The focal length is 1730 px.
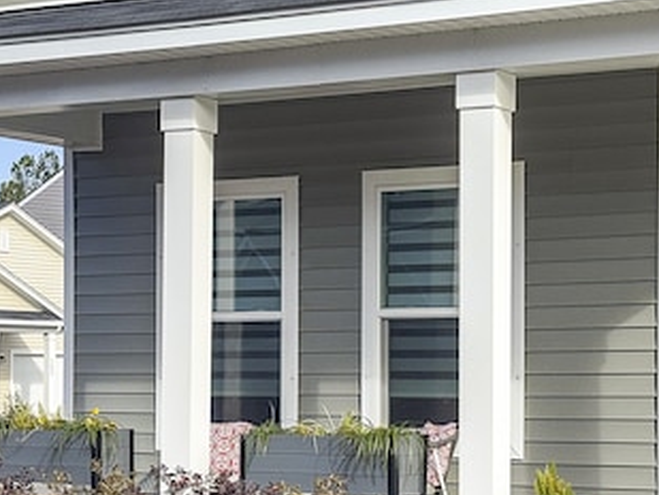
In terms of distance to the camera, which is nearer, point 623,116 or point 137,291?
point 623,116

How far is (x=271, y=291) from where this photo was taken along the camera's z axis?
12.4 m

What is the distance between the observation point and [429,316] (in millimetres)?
11606

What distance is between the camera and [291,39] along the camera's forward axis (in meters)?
9.83

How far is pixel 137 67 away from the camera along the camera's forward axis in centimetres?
1067

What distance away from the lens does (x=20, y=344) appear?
3747cm

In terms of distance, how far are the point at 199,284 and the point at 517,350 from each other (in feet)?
7.12

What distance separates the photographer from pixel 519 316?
11210mm

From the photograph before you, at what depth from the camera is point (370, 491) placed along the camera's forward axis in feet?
32.9

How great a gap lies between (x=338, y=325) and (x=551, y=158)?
1.94 metres

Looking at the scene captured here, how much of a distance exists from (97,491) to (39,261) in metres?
30.6

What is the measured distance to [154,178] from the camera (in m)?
13.1

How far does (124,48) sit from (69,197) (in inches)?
135

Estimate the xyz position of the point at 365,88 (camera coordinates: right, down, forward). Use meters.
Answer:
(0.21, -0.92, 10.16)

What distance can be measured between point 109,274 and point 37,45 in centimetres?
300

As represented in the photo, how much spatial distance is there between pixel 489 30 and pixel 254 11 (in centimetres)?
135

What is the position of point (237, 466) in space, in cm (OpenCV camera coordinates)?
(-61, 146, 1154)

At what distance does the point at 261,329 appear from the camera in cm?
1238

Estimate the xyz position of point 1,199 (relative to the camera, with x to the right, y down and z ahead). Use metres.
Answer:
(-13.24, -1.91, 71.20)

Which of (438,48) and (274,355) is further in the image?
(274,355)

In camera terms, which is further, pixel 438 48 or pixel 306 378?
pixel 306 378
